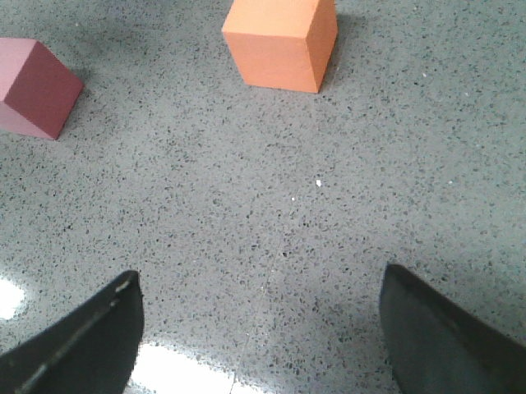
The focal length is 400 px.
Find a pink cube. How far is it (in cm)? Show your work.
Position in the image: (39, 89)
Opposite edges: (41, 43), (41, 136)
Size in pixels = 136 - 43 = 93 px
Physical size ~ 7.6 cm
Distance = focal length * physical size / size in pixels = 400 * 7.6 / 93 = 32.7 cm
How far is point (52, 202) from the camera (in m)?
0.331
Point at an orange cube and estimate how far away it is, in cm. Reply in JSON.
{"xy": [280, 40], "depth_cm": 26.8}
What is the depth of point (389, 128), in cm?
28.7
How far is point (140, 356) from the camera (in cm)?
26.5
